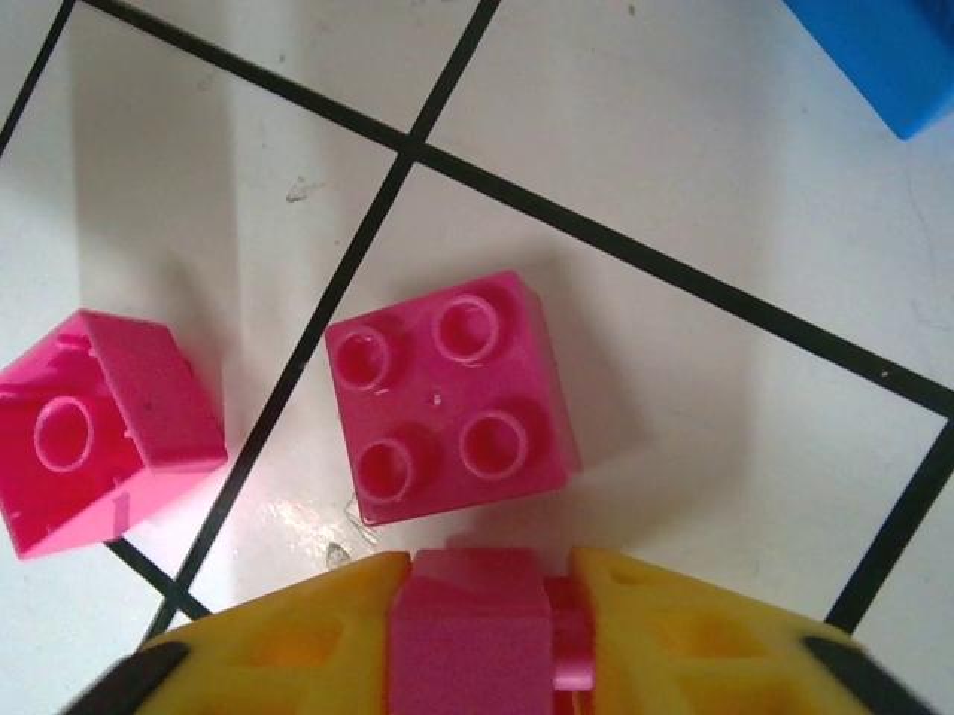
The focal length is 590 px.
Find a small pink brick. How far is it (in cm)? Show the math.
Location: (468, 617)
Edges: (389, 632), (552, 632)
Apparent span = 552 - 389 = 163 px
True span: about 1.9 cm
Depth = focal length * true span / apparent span = 590 * 1.9 / 163 = 6.9 cm
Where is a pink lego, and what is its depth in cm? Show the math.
Location: (111, 431)
Edges: (36, 344), (139, 521)
Apparent span = sqrt((139 - 36)^2 + (521 - 344)^2) = 205 px
True span: about 3.8 cm
Depth = focal length * true span / apparent span = 590 * 3.8 / 205 = 10.9 cm
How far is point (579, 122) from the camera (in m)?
0.10
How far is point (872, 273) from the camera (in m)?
0.09
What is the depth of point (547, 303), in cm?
10.2
